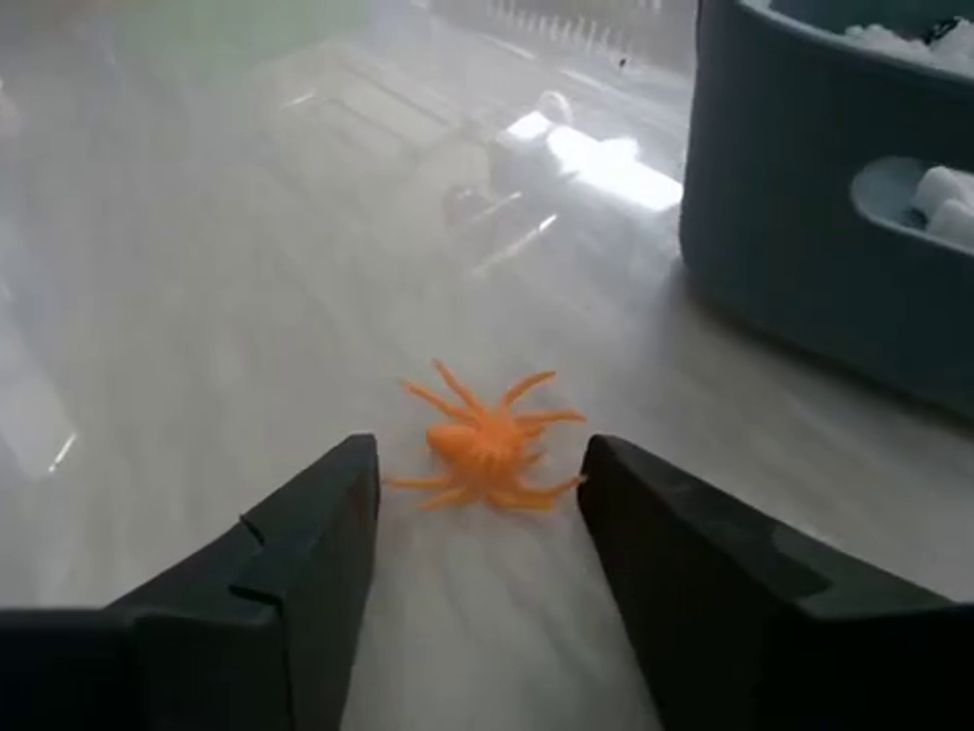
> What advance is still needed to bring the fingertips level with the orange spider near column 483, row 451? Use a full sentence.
The approach-axis offset between the TCP and the orange spider near column 483, row 451 is 7 mm.
